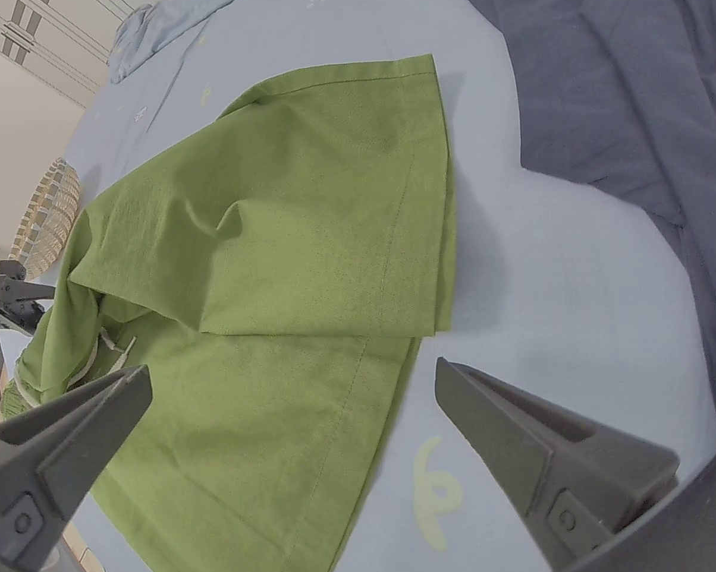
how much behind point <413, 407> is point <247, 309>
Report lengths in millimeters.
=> It's 28 mm deeper.
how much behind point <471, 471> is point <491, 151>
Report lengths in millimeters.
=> It's 28 mm deeper.
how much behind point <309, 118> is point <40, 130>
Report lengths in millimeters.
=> It's 1112 mm deeper.
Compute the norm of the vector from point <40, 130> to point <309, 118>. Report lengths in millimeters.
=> I get 2728 mm.
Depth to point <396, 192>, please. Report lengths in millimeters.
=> Roughly 162 mm from the viewpoint.
